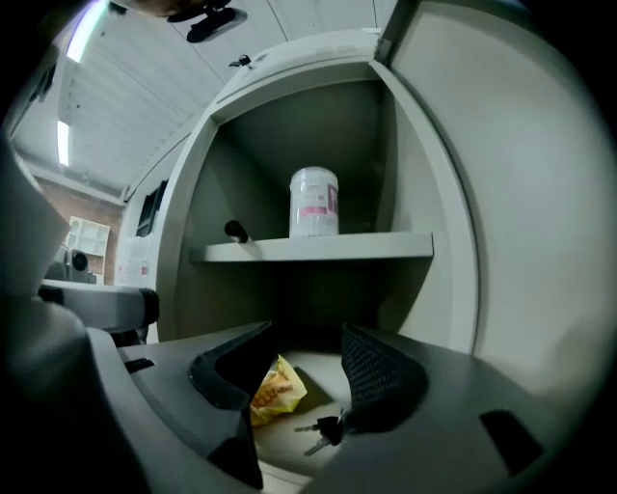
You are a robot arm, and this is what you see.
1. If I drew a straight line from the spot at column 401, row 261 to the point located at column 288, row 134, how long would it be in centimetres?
30.3
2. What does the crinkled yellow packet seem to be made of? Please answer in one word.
Plastic
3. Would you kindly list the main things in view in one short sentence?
There is an open cabinet with a shelf, a white container, a small dark object, a yellow packet, some keys and a pair of gripper jaws.
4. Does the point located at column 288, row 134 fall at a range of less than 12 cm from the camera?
no
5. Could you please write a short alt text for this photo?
A robot gripper reaches toward an open cabinet with a few small items inside.
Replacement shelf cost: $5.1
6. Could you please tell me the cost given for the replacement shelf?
It is $5.1.
